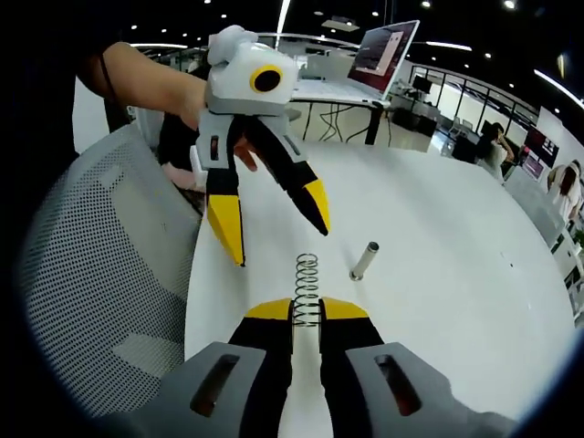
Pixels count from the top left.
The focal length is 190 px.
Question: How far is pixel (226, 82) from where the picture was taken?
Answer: Somewhere near 11.7 centimeters.

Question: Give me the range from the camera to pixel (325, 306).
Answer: Approximately 9.7 centimeters.

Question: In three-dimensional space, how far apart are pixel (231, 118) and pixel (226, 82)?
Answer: Somewhere around 3.6 centimeters.

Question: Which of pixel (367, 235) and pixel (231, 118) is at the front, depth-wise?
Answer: That would be pixel (231, 118).

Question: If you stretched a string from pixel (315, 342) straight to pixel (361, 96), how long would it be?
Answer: About 47.1 centimeters, straight-line.

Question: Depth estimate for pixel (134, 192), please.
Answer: Roughly 14.9 centimeters from the viewpoint.

